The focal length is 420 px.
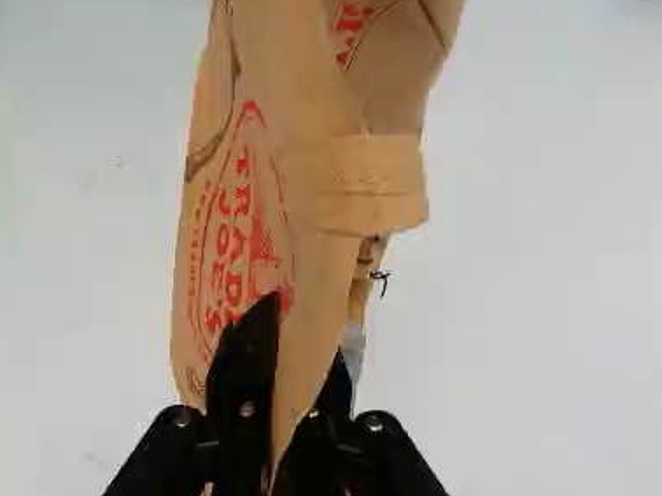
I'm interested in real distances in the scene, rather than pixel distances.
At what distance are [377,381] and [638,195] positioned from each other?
2.378 feet

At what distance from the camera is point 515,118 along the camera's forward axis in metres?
1.03

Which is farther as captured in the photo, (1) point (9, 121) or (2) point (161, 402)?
(1) point (9, 121)

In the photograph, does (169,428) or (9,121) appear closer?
(169,428)

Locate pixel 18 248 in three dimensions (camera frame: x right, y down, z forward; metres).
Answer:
(-0.666, 0.000, 0.814)

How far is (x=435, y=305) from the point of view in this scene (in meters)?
0.90

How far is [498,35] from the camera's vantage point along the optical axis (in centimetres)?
108.7

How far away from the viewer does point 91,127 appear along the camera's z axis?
2.946ft

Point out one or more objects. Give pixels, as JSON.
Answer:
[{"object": "bag", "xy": [242, 183]}]

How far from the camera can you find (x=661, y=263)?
3.249 feet

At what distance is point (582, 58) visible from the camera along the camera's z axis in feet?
3.60

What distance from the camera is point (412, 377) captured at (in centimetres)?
86.1

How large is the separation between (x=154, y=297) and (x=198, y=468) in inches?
30.78

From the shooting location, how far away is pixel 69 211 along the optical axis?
847 mm

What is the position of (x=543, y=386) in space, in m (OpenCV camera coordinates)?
(0.414, 0.273, 0.891)

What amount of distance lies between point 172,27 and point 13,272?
0.68 m

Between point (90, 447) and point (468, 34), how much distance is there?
1246 mm

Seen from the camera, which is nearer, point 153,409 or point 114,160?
point 153,409
